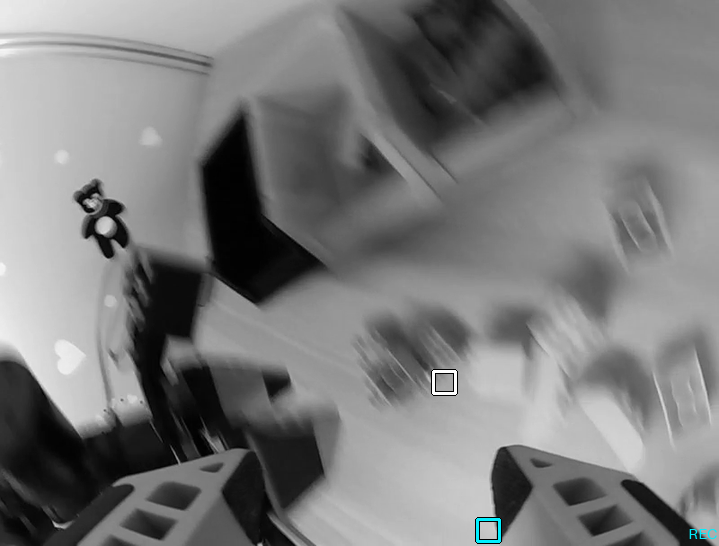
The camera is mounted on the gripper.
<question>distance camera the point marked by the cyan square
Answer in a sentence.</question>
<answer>The point marked by the cyan square lies at roughly 25.8 cm from the camera.</answer>
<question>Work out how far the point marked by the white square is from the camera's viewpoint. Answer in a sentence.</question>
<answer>The z-distance from the camera to the point marked by the white square is 28.6 cm.</answer>
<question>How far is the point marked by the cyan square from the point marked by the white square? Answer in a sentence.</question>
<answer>Between the point marked by the cyan square and the point marked by the white square, the distance is 14.4 cm.</answer>
